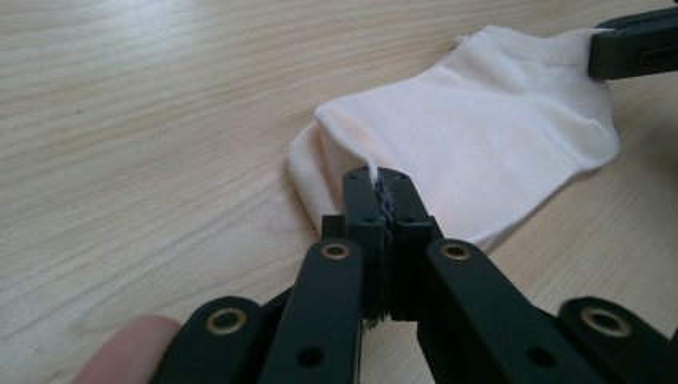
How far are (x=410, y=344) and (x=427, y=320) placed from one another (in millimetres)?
47

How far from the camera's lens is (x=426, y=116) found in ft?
0.517

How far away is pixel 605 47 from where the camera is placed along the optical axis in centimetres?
16.9

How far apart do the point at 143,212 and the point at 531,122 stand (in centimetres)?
17.8

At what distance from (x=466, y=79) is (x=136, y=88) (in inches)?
5.90

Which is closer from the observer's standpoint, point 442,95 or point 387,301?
point 387,301

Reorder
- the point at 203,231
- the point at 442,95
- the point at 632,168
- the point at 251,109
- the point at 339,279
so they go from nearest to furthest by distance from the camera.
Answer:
the point at 339,279
the point at 203,231
the point at 251,109
the point at 442,95
the point at 632,168

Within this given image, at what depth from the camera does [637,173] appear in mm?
200

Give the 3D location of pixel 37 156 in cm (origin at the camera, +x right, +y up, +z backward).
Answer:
(-9.4, 1.1, -10.8)

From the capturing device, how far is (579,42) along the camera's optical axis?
0.177m

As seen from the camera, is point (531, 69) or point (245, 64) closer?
point (245, 64)

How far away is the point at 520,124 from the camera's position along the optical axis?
17.2cm

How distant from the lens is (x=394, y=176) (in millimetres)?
102

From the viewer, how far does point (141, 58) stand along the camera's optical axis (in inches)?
5.29

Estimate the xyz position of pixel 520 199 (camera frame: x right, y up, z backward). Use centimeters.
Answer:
(7.9, -0.3, -15.1)

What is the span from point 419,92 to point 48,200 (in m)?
0.148

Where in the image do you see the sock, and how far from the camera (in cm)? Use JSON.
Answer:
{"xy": [488, 136], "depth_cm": 16.4}

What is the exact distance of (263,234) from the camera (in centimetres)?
11.8
